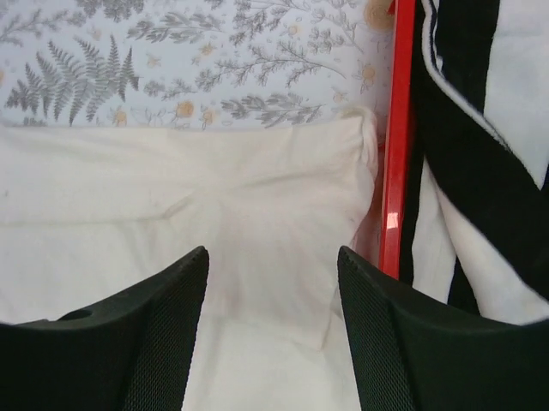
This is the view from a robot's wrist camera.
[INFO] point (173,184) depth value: 36.2 centimetres.
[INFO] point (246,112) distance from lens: 36.0 centimetres.
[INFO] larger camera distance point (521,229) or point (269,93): Point (269,93).
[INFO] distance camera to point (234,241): 35.5 centimetres.
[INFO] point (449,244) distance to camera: 31.9 centimetres.
